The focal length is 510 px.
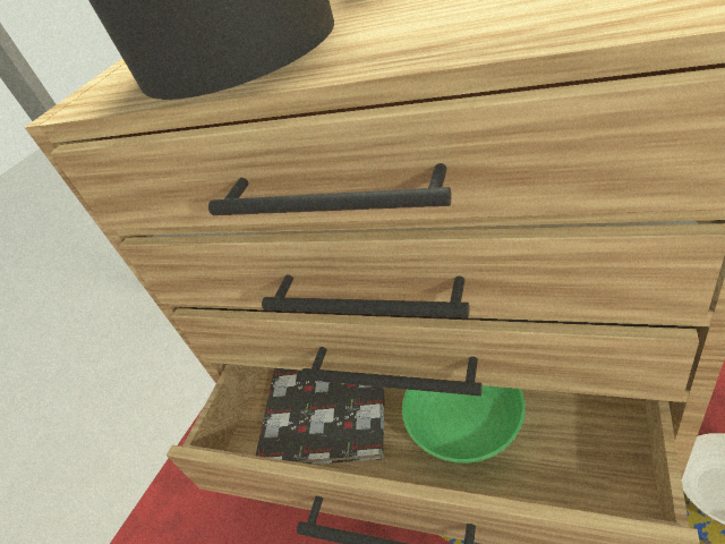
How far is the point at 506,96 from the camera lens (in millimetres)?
280

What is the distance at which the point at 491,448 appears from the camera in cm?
51.0

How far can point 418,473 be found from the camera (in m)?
0.52

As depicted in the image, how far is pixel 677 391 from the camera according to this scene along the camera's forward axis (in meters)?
0.40

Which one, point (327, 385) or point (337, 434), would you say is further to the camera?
point (327, 385)

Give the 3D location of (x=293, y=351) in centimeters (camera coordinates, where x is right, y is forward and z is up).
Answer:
(-6.9, 51.2, -8.1)

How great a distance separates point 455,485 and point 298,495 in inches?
6.14

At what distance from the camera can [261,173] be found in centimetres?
35.8

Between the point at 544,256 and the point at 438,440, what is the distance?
0.27m

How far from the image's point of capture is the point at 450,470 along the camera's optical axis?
515 millimetres

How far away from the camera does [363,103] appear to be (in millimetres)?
313

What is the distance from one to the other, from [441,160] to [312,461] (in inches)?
15.16

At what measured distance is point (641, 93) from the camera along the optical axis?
0.835 ft

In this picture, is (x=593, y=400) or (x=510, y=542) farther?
(x=593, y=400)

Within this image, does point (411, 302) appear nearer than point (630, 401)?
Yes

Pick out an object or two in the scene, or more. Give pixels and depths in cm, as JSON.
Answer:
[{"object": "bowl", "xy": [463, 422], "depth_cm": 54.6}]

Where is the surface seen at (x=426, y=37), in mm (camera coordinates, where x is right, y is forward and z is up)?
(41, 329, 151)

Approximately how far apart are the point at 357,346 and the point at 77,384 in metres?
2.02
